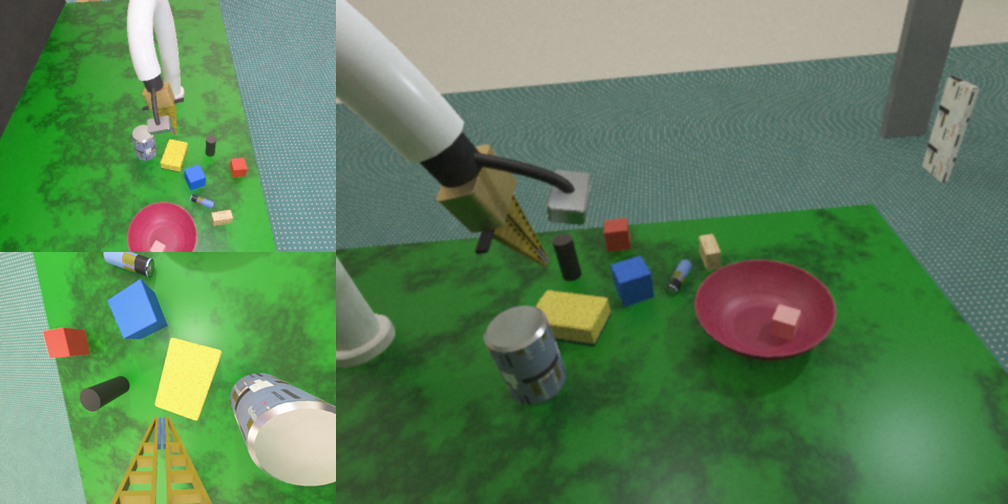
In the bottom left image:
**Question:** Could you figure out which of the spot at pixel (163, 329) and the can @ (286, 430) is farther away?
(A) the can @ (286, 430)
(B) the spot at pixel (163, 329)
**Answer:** B

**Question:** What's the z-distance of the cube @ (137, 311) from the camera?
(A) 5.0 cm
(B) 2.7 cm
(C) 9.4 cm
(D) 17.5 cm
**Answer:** D

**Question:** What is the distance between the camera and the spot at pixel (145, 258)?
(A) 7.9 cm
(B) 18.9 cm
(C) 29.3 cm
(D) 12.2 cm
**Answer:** B

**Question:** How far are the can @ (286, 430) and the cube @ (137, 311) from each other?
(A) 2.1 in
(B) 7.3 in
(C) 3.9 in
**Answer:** B

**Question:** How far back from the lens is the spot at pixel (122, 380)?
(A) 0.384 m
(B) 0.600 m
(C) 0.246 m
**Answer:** C

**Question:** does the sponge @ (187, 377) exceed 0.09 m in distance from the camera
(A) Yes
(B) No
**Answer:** A

